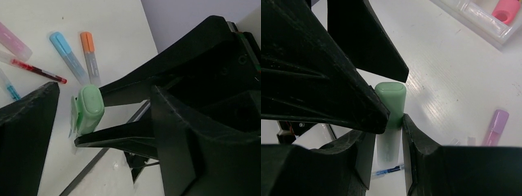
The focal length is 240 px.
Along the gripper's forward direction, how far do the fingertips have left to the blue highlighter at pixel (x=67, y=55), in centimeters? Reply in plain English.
21.5 centimeters more.
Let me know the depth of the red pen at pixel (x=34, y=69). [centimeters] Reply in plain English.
39.4 centimeters from the camera.
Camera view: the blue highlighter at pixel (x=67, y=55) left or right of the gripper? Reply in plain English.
That's left.
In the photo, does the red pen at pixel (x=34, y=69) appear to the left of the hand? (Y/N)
Y
